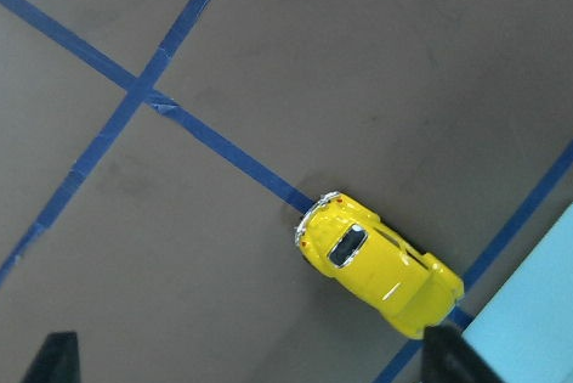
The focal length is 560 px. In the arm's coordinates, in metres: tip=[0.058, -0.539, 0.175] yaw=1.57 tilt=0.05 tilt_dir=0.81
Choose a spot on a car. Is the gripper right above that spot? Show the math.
Car: at (344, 240)
Spot straight below the gripper: (215, 195)
Error right in the picture ≈ 0.072 m
Error up in the picture ≈ -0.021 m
Picture right, in the arm's axes = (cos(yaw), sin(yaw)) = (cos(1.57), sin(1.57)) = (0.001, 1.000)
Picture up, in the arm's axes = (-sin(yaw), cos(yaw)) = (-1.000, 0.001)
Move = error right × picture right + error up × picture up = 0.072 × (0.001, 1.000) + (-0.021) × (-1.000, 0.001) = (0.021, 0.072) m
Target = tip + move = (0.058, -0.539) + (0.021, 0.072) = (0.079, -0.467) m
Length of the move = √(0.021² + 0.072²) = 0.075 m
Lined up (within 0.02 m)? 0.075 ≥ 0.02, so no
